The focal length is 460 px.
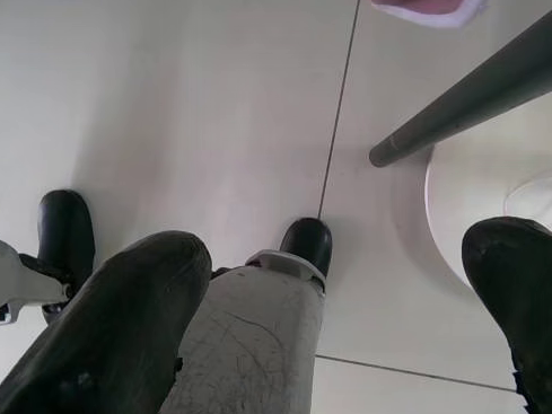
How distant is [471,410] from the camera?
627 mm

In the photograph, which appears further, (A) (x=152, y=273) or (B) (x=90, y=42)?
(B) (x=90, y=42)

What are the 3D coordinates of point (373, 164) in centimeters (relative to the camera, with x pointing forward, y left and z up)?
(61.7, -13.2, 5.8)

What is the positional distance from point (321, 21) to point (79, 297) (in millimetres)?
630

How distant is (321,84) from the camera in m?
0.633

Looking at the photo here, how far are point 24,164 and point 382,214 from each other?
1.643 feet

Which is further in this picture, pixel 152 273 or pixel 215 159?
pixel 215 159

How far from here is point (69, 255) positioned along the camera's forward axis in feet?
1.988

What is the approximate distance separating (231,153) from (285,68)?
0.140m

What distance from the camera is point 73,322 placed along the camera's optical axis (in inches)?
2.56

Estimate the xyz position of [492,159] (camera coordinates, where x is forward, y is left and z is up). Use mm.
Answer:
(566, -275, 60)

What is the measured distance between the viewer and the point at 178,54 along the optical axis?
64.1 cm

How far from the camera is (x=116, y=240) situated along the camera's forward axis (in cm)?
64.1

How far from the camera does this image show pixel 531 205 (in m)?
0.552

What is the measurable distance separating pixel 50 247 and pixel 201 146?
23.4cm

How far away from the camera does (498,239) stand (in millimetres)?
88

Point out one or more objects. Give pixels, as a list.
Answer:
- dark stand leg (525, 59)
